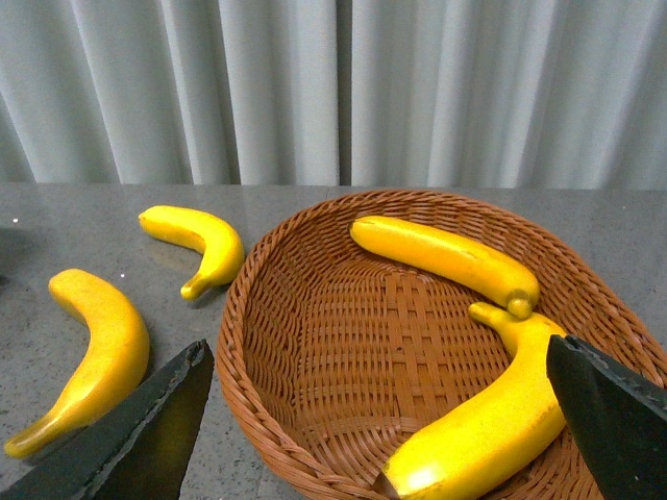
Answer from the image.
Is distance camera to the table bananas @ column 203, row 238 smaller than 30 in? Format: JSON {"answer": true}
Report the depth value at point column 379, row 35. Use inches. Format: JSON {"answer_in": 21.4}
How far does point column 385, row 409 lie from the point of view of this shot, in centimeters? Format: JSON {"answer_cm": 26.2}
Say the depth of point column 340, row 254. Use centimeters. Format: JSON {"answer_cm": 41.0}
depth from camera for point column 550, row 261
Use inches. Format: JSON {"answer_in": 13.0}
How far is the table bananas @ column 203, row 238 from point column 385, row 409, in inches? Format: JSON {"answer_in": 9.9}
